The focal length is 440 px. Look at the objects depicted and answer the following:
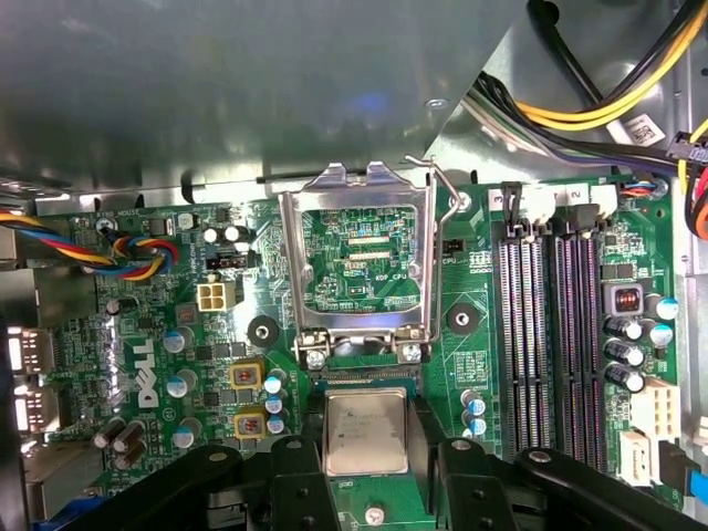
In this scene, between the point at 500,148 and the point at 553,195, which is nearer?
the point at 553,195

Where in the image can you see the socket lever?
[439,274]

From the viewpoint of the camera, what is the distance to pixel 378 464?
161mm

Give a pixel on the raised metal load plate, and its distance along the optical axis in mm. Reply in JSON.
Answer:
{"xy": [354, 260], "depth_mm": 165}

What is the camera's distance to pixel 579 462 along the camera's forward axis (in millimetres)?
107

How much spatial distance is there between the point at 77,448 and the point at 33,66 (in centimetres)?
14.6

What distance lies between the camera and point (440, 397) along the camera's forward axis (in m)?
0.167

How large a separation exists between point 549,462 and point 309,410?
76 millimetres

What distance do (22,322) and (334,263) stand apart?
10.3 cm

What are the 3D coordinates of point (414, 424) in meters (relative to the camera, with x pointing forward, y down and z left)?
(0.146, 0.050, -0.021)

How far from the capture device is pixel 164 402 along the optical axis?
16.8 centimetres

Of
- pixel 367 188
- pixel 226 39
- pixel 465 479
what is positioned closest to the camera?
pixel 226 39

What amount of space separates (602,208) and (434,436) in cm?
9.9

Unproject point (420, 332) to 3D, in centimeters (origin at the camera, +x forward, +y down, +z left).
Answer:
(16.3, 2.2, -2.6)

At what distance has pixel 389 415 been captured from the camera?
0.159m

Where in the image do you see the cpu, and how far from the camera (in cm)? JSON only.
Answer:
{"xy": [365, 431], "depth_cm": 16.0}

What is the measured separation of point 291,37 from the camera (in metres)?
0.061

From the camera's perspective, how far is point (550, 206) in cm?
15.0

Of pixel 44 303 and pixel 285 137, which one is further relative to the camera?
pixel 44 303

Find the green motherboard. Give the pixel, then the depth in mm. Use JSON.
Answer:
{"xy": [145, 332], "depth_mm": 167}

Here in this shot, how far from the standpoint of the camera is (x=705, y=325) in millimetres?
173
